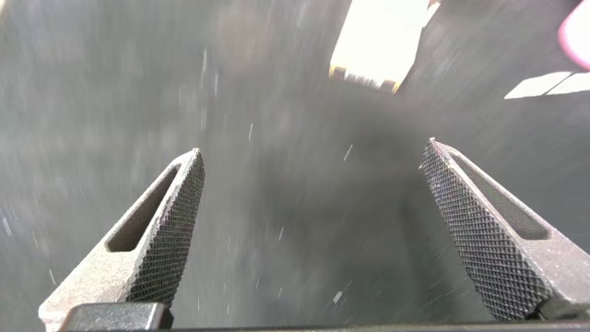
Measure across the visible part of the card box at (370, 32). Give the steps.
Physical size ≈ 6.6 cm
Edges: (344, 23), (416, 50)
Apparent size = √((416 - 344)² + (50 - 23)²) = 77 px
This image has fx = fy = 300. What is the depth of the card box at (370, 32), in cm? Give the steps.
Depth = focal length · physical size / apparent size = 300 · 6.6 / 77 = 25.7 cm
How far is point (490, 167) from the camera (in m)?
0.218
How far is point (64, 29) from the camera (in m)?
0.287
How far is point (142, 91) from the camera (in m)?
0.253
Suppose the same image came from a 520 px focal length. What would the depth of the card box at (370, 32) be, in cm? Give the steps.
Depth = focal length · physical size / apparent size = 520 · 6.6 / 77 = 44.6 cm
